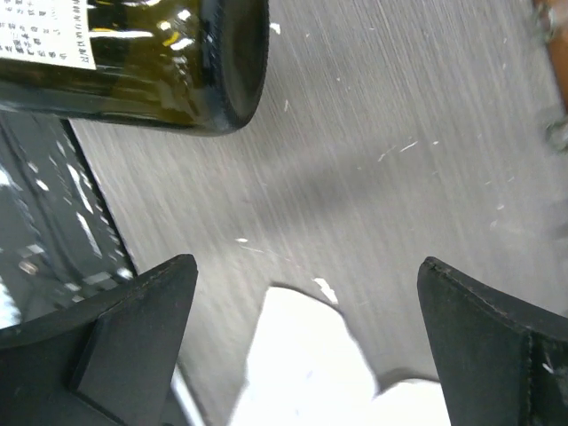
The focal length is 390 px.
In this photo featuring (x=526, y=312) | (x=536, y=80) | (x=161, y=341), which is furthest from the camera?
(x=536, y=80)

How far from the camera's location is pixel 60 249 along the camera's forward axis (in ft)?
1.14

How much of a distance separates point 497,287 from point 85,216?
384 mm

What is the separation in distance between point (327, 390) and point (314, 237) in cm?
14.3

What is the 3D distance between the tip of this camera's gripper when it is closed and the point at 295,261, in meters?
0.20

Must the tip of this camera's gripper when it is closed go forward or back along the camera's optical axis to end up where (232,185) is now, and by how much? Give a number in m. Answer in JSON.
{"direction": "forward", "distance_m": 0.194}

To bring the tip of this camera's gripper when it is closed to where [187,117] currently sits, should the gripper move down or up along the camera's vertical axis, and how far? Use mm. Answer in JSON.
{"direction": "up", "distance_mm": 52}

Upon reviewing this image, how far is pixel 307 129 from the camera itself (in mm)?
337

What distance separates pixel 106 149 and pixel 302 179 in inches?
6.68

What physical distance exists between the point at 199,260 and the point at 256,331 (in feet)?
0.28

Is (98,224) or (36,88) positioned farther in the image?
(98,224)

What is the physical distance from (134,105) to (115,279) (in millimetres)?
259

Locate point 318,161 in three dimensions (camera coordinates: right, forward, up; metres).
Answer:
(0.031, 0.340, 0.046)

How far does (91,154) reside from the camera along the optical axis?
13.40 inches

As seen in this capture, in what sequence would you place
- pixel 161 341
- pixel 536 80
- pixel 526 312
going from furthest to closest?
1. pixel 536 80
2. pixel 161 341
3. pixel 526 312

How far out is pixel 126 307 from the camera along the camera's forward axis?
9.8cm

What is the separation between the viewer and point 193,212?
13.61 inches

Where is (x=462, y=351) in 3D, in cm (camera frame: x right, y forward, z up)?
(5.0, 10.2, -3.8)

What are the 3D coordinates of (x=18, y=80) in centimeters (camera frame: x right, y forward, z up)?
(-8.8, 13.3, 4.4)

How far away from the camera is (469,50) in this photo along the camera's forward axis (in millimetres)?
327

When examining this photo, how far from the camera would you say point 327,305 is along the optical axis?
13.89 inches

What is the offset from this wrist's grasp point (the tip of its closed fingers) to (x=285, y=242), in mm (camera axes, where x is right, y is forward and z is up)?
(-6, 200, -7)

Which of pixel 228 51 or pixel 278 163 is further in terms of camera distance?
pixel 278 163

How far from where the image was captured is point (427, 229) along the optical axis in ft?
1.14

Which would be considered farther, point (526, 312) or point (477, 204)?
point (477, 204)

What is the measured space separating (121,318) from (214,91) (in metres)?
0.07

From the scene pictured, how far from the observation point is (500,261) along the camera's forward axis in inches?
13.74
